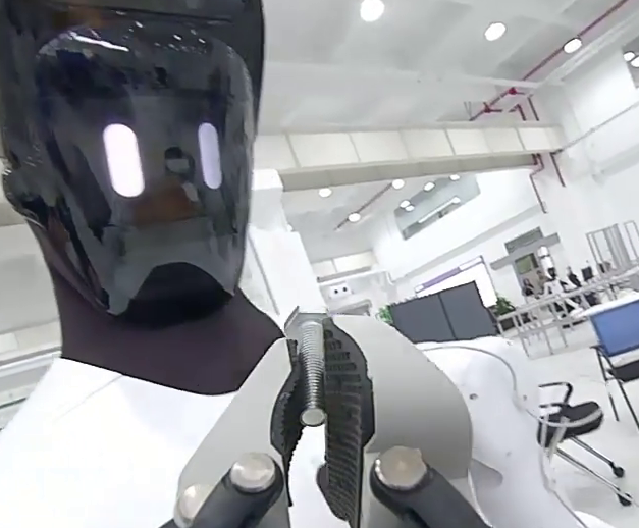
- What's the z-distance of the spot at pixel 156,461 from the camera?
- roughly 0.24 m
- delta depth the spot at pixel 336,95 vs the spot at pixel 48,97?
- roughly 5.90 m
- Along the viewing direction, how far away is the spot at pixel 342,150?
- roughly 6.38 m
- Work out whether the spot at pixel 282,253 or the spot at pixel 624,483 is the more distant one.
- the spot at pixel 282,253
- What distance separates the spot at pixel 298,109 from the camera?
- roughly 6.17 m
